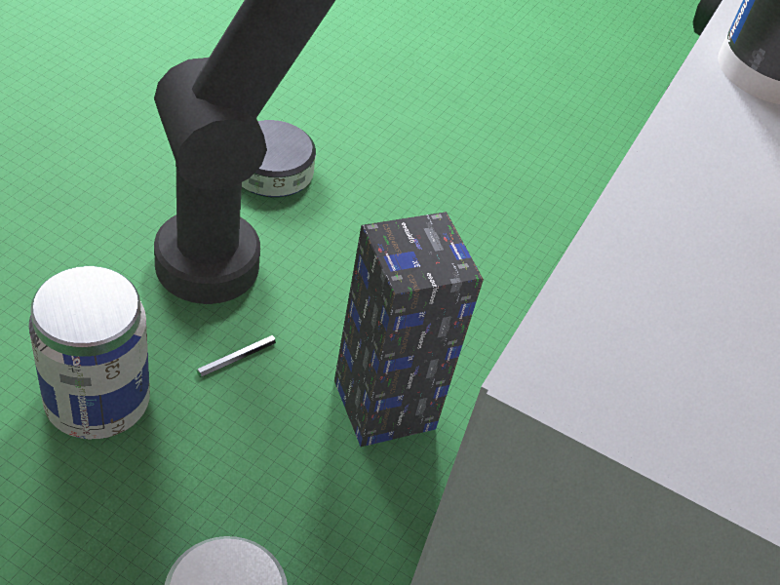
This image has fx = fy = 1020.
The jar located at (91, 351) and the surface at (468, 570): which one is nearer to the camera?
surface at (468, 570)
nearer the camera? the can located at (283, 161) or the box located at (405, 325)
box
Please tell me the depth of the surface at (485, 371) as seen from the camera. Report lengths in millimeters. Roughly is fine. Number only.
901
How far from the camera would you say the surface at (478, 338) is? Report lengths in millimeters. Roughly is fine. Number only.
926
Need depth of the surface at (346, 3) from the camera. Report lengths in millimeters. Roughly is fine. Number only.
1254
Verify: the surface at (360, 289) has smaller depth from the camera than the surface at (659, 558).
no
